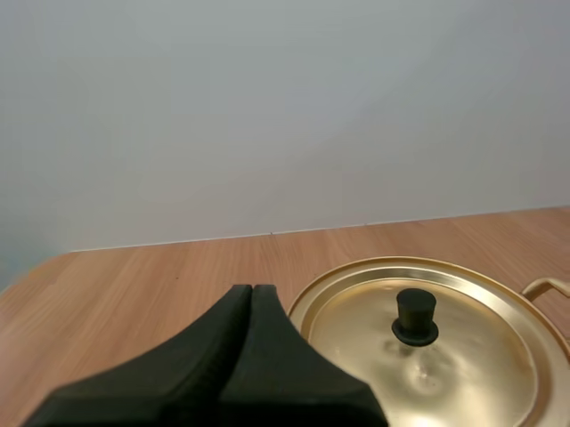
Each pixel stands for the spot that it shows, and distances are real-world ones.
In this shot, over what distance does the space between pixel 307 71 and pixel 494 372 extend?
14.15 inches

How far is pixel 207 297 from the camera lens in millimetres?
388

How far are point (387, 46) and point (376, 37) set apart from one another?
1.8cm

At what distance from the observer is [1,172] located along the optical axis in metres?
0.452

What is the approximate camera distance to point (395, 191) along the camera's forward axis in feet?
1.628

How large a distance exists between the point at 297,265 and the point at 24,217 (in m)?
0.393

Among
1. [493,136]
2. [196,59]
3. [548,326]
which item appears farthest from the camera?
[493,136]

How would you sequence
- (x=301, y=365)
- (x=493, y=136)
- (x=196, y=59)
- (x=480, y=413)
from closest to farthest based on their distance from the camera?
(x=301, y=365) < (x=480, y=413) < (x=196, y=59) < (x=493, y=136)

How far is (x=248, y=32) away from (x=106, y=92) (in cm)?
18.6

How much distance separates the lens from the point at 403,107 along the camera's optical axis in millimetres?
445

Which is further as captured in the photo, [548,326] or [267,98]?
[267,98]

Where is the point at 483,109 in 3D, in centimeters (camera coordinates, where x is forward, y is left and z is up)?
(45.2, -25.2, 13.6)

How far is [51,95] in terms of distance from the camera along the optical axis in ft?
1.358

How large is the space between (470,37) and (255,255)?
381mm

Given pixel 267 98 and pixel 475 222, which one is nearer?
pixel 267 98

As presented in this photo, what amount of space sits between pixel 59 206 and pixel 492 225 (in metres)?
0.608

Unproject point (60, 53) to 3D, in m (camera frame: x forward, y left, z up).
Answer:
(0.395, 0.266, 0.183)

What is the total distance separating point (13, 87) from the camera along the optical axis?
408 mm

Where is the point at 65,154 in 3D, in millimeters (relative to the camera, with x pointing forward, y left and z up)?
(448, 295, 76)

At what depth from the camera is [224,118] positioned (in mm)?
440

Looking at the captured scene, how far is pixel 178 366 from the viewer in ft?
0.210

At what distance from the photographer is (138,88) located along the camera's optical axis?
0.417 meters

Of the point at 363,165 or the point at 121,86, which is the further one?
the point at 363,165
